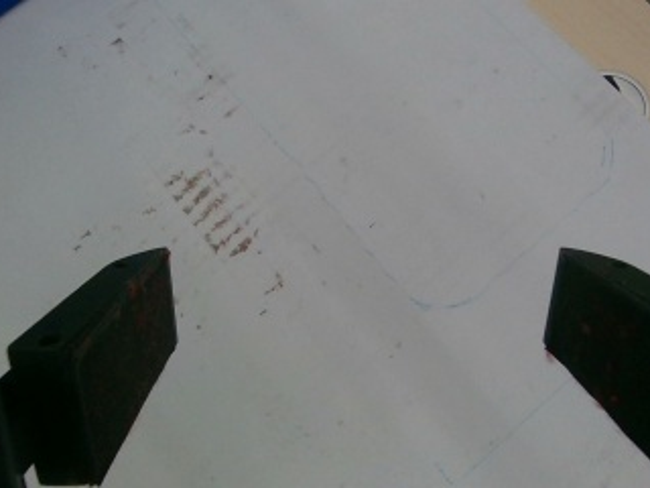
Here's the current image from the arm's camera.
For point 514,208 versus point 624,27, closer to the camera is point 514,208.
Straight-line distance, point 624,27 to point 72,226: 0.428 metres.
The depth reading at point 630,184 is 0.294 metres.
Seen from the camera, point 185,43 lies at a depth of 0.318 metres.
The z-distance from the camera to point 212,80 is 0.312 metres.
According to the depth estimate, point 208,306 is 0.281 metres from the camera.
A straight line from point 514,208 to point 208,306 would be 0.209 metres long.
